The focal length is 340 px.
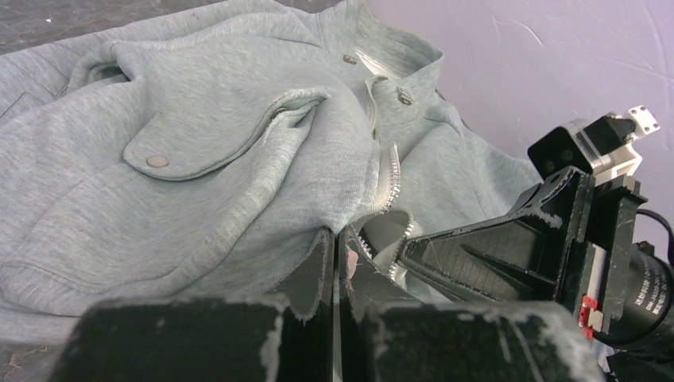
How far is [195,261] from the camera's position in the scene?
16.6cm

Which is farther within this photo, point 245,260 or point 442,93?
point 442,93

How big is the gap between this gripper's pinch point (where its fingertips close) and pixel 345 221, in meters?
0.016

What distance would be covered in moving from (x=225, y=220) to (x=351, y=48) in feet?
1.531

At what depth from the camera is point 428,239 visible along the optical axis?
186 millimetres

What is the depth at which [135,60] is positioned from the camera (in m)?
0.293

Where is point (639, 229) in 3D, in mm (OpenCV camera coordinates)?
(463, 58, 531)

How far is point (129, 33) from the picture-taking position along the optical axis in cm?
35.3

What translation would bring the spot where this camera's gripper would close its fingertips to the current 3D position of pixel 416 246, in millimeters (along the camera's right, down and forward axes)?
(41, 10, 35)

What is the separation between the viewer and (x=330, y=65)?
1.646ft

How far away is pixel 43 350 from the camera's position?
208 millimetres

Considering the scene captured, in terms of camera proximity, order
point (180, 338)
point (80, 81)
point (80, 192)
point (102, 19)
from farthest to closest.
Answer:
point (102, 19)
point (80, 81)
point (80, 192)
point (180, 338)

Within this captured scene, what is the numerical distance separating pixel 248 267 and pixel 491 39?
60.9 cm

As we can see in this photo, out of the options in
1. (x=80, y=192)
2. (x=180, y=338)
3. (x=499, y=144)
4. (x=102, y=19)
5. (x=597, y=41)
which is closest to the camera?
(x=180, y=338)

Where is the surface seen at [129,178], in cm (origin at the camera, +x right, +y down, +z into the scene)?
(-15.6, -1.0, 25.0)

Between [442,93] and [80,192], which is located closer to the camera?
[80,192]

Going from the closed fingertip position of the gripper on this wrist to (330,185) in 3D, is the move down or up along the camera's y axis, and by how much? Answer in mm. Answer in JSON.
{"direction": "up", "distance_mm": 22}

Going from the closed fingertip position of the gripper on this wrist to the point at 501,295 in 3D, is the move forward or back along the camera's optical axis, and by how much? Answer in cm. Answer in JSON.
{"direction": "forward", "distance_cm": 2.7}

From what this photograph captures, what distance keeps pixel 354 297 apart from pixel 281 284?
2.2 centimetres

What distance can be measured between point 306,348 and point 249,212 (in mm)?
118

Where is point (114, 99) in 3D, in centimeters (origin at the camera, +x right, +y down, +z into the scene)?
(-17.7, -7.2, 26.4)

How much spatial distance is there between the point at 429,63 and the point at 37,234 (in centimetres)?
53.6

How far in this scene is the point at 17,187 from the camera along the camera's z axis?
8.38 inches

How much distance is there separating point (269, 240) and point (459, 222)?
332 mm

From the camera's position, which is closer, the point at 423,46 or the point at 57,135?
the point at 57,135

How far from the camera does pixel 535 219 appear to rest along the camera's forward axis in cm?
18.7

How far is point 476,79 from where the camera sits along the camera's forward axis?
634mm
